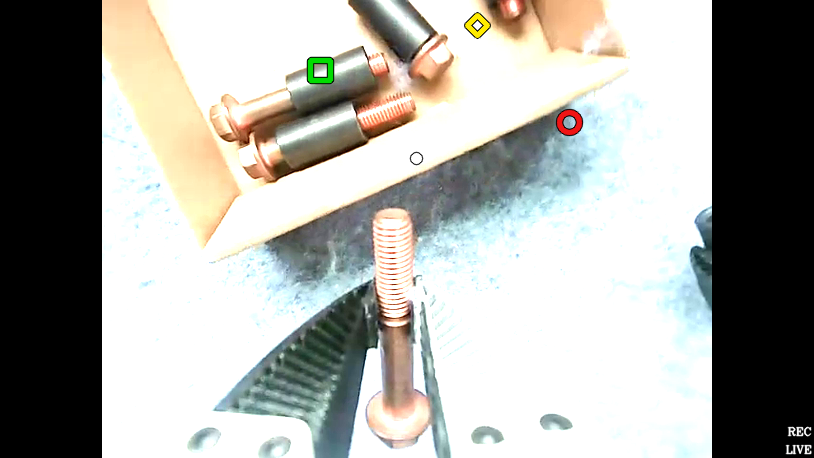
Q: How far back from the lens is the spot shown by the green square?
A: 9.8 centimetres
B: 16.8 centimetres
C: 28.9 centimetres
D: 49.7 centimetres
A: B
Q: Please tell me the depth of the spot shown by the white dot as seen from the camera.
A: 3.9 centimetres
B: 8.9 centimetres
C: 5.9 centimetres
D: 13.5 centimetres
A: D
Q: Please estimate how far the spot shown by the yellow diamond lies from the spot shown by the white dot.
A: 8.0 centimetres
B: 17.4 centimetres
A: A
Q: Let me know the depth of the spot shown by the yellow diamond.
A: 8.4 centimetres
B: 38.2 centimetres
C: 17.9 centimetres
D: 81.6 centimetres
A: C
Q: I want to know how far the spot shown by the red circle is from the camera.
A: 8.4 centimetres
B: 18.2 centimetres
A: B
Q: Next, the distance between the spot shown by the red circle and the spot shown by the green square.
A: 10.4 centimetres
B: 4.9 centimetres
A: A
